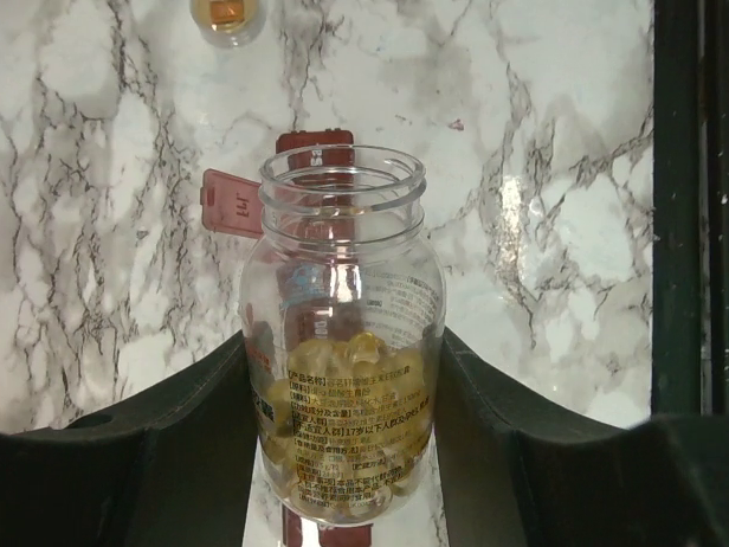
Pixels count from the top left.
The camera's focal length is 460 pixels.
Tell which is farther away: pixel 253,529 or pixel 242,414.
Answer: Pixel 253,529
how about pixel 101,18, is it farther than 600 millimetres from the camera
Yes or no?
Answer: No
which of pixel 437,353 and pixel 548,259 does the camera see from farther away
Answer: Pixel 548,259
